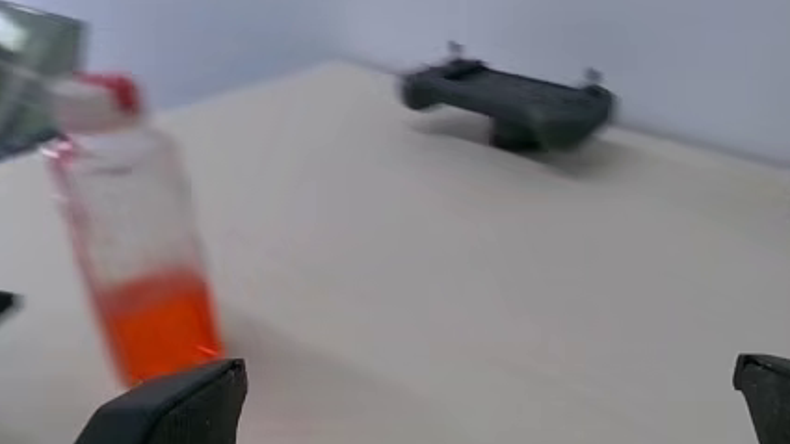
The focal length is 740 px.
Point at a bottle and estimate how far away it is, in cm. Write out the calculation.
Pixel: (118, 171)
Edges: (72, 239), (192, 204)
Span in pixels = sqrt((192 - 72)**2 + (239 - 204)**2) = 125 px
True span ~ 5.9 cm
Depth = focal length * true span / span in pixels = 740 * 5.9 / 125 = 34.9 cm
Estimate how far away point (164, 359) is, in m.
0.383
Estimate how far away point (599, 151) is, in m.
0.673
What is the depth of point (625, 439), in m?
0.348
